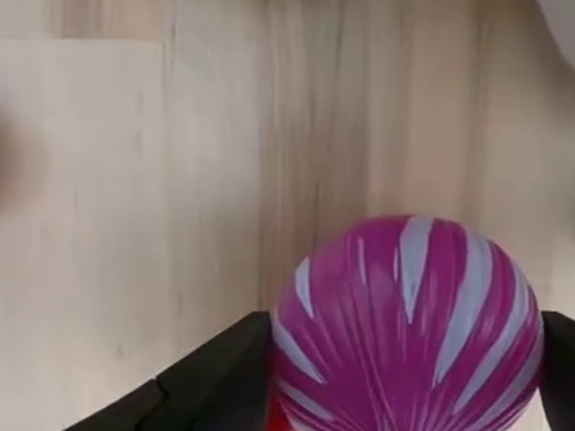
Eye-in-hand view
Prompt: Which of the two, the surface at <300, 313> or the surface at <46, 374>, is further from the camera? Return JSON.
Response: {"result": "surface at <46, 374>"}

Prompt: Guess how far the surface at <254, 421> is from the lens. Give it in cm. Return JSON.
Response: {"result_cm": 8.8}

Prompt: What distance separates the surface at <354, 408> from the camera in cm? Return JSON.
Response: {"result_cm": 8.5}

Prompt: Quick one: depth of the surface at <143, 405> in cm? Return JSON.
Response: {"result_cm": 6.9}

